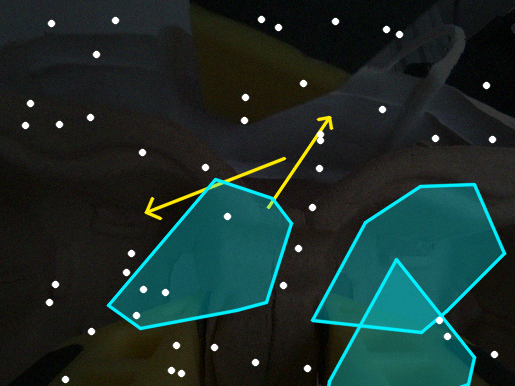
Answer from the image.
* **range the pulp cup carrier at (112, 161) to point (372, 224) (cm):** 7.5
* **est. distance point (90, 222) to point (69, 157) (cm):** 3.3
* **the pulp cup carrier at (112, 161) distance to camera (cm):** 7.7
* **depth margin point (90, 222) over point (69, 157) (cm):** 2.6
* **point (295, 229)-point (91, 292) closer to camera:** point (295, 229)
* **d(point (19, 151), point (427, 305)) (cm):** 13.2
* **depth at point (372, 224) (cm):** 9.7
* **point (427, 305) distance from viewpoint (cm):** 10.9
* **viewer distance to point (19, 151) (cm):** 7.7
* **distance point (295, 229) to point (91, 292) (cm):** 7.6
